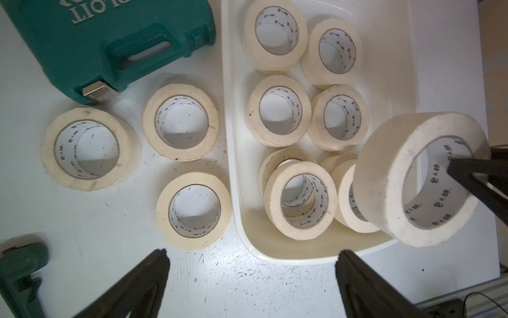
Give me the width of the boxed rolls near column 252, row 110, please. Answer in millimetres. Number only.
117
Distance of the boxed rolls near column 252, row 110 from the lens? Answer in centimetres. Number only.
29.7
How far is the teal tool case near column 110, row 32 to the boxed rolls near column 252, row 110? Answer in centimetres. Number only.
22.2
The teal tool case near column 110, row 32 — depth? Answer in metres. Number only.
0.246
